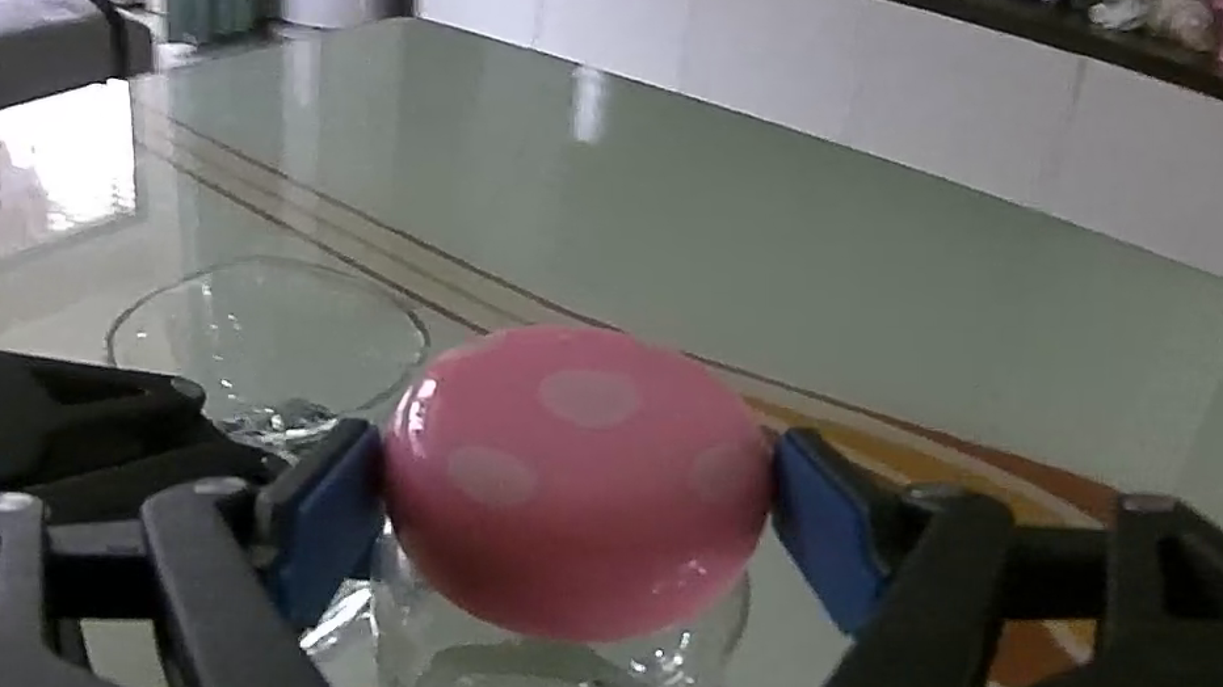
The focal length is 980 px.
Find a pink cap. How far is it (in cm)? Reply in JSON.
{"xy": [580, 483], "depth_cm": 12.1}
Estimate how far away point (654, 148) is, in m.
0.671
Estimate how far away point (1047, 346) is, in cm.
47.5
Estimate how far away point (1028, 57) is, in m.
1.539
